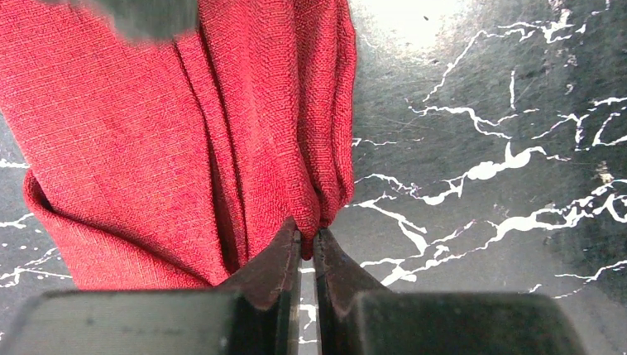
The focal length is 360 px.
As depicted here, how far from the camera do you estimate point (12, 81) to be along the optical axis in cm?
15.4

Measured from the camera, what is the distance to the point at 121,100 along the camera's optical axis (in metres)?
0.158

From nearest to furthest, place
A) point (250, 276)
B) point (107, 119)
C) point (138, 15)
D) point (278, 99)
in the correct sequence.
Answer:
point (138, 15)
point (250, 276)
point (278, 99)
point (107, 119)

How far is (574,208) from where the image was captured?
0.172 metres

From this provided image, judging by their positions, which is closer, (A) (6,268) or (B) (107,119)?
(B) (107,119)

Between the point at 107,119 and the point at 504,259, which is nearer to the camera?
the point at 107,119

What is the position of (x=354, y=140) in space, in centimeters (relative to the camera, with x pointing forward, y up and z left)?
(16.7, 1.7, -1.9)

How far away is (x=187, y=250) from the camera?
0.168 m

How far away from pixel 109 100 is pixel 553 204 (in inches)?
8.38

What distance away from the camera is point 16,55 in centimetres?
15.2

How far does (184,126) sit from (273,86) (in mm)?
50

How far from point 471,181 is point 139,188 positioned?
156mm

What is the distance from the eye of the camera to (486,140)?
164 millimetres

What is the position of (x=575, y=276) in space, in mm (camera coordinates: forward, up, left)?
(183, -52, -136)

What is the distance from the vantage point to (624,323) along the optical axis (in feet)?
0.623

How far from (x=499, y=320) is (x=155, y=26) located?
0.071m

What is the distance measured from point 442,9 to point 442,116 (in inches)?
1.75

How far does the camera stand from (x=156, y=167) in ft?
0.535

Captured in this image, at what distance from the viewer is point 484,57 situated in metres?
0.154

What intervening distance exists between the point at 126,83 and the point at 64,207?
0.212ft

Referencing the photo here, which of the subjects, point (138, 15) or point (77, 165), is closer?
point (138, 15)

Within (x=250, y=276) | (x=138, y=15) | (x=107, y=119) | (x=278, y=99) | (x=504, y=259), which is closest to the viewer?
(x=138, y=15)

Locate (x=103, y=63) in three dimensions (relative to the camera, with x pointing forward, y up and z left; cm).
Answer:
(15.5, 5.0, 9.1)
